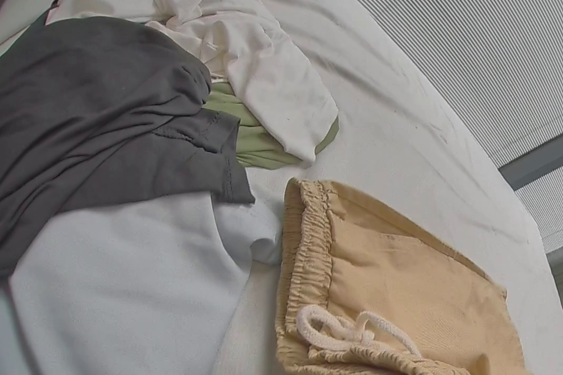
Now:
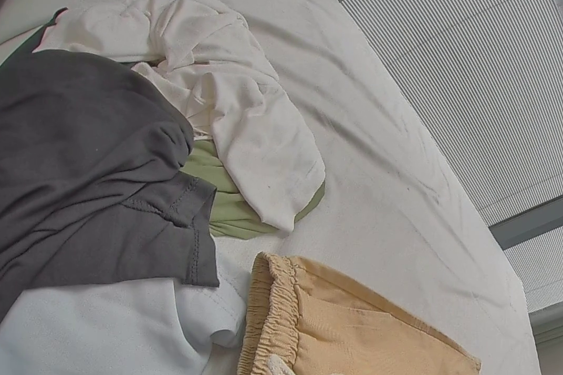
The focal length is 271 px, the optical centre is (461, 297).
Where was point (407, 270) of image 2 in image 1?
[426, 201]
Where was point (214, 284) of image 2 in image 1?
[250, 201]
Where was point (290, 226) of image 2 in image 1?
[311, 156]
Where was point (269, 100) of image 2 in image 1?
[276, 43]
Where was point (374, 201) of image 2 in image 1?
[386, 137]
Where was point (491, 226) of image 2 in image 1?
[499, 167]
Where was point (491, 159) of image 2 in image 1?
[492, 99]
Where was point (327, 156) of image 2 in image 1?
[335, 95]
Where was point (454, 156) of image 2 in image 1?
[454, 99]
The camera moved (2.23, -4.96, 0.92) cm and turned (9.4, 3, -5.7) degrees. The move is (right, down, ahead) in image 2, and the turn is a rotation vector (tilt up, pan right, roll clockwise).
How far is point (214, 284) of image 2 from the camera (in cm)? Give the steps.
Same point in image 1: (250, 201)
Lens distortion: too large to triangulate
Depth ≈ 15.3 cm
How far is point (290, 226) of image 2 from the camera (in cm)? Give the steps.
Same point in image 1: (311, 156)
Lens distortion: too large to triangulate
Depth ≈ 25.2 cm
